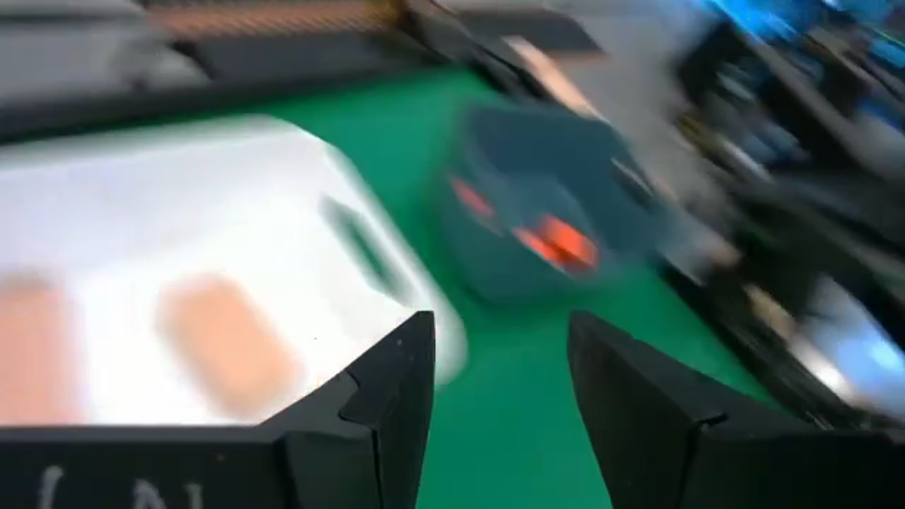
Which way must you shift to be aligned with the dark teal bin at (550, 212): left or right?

right

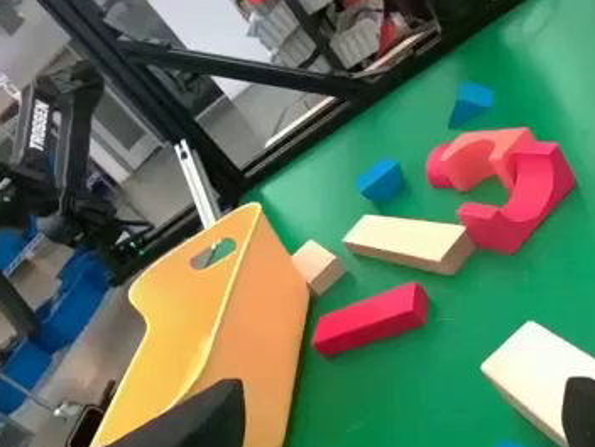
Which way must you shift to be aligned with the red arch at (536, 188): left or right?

right

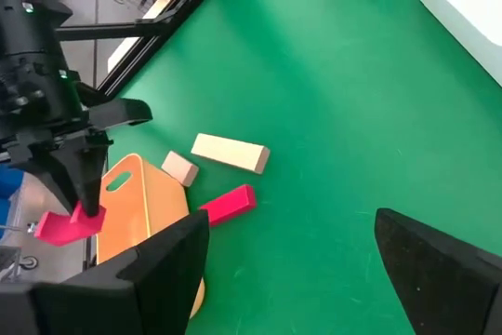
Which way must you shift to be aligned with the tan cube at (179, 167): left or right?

left

